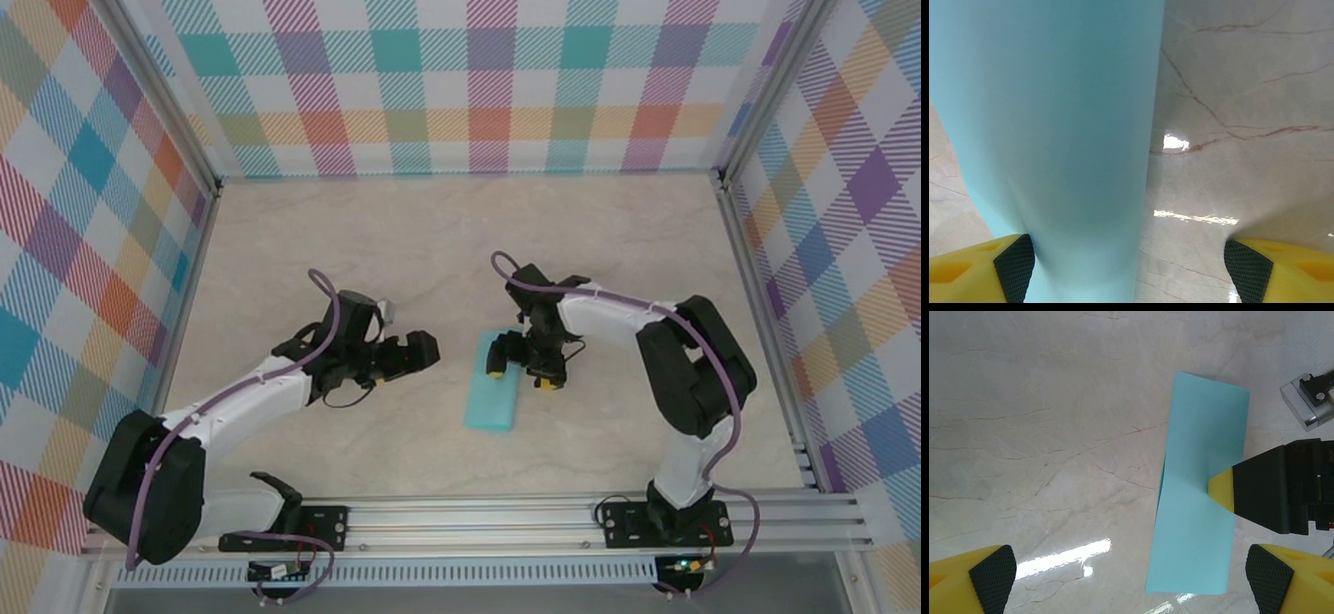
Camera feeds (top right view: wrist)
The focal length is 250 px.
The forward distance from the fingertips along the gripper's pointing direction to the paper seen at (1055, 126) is 0.6 centimeters.
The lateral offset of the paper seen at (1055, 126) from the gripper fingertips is 2.4 centimeters left.
